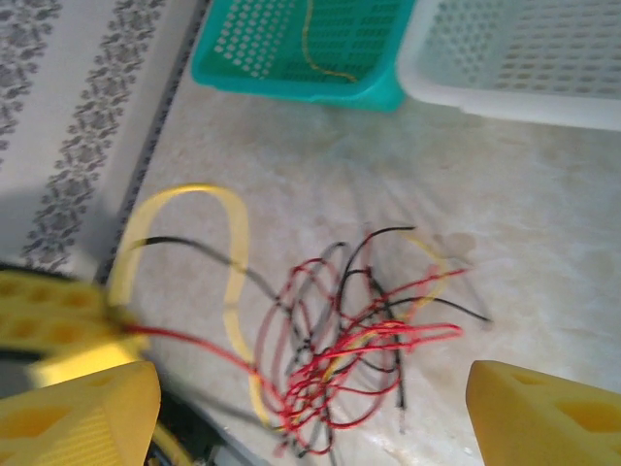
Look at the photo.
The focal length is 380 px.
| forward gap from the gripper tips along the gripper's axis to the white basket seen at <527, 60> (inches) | 12 |
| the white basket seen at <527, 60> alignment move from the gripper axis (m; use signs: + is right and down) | [0.19, -0.07] |
